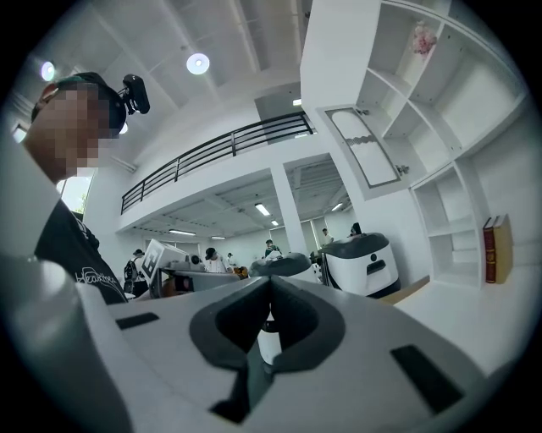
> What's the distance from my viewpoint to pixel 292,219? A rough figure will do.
That's 168 centimetres.
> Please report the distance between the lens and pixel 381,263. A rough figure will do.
Depth: 71 centimetres.
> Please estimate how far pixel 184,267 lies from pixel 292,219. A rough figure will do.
It's about 157 centimetres.
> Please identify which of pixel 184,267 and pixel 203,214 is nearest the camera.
Pixel 184,267, it seems.
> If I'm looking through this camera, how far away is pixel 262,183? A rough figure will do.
283 centimetres or so.
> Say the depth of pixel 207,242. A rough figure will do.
About 643 centimetres.
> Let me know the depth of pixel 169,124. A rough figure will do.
I'd estimate 322 centimetres.
